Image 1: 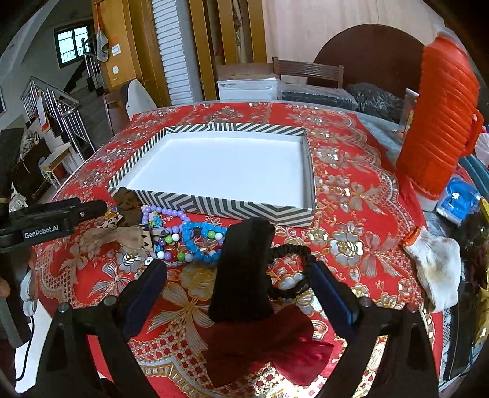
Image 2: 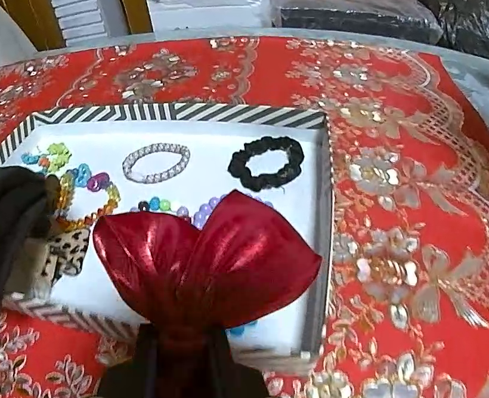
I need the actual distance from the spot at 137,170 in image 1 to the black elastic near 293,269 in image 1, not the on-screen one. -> A string stretched from the spot at 137,170 in image 1 to the black elastic near 293,269 in image 1 would measure 0.340 m.
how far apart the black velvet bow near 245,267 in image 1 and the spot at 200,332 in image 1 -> The black velvet bow near 245,267 in image 1 and the spot at 200,332 in image 1 are 0.081 m apart.
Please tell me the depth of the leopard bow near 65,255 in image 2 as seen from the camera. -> Measured from the camera, the leopard bow near 65,255 in image 2 is 0.259 m away.
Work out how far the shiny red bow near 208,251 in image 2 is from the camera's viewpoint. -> From the lens, the shiny red bow near 208,251 in image 2 is about 0.121 m away.
